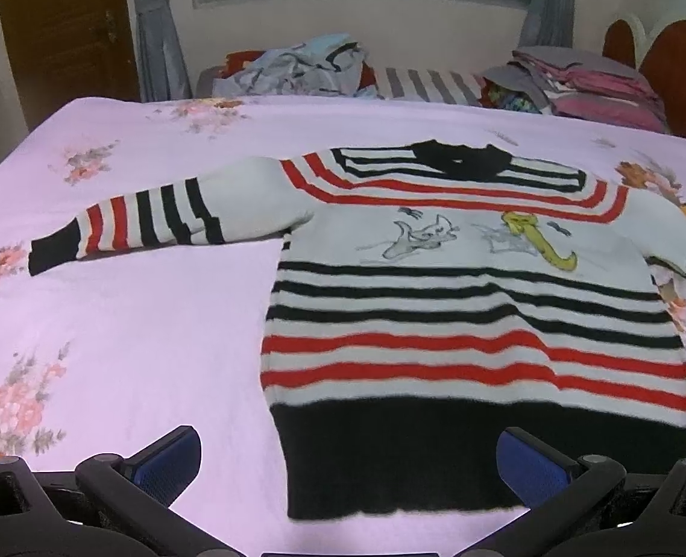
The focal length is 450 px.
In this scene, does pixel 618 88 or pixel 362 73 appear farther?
pixel 362 73

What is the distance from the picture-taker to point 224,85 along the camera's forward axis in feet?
4.95

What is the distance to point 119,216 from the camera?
0.55m

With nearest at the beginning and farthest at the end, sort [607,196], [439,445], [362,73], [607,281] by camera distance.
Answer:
[439,445], [607,281], [607,196], [362,73]

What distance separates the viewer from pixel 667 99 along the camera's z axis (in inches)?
53.73

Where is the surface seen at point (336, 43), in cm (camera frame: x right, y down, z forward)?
(-3.2, -96.6, 167.6)

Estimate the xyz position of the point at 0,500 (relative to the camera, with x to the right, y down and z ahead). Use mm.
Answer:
(-74, 45, 66)

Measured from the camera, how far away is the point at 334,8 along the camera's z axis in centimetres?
186.8

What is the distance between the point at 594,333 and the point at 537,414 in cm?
13.0

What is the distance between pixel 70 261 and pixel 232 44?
1.87 metres

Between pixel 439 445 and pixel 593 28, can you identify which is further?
pixel 593 28

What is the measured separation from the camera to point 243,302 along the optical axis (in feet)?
1.45

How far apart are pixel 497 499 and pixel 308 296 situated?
0.841 feet

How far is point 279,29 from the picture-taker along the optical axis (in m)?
1.93

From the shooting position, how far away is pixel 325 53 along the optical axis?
1.65 m

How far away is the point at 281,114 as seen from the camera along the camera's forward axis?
80.4 centimetres

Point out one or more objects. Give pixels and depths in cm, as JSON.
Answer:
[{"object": "small striped sweater", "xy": [472, 291], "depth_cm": 44.2}, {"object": "wooden door", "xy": [61, 8], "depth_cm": 169.5}, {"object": "pink floral bedspread", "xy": [109, 328], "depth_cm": 41.4}]

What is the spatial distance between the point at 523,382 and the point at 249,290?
27.6cm
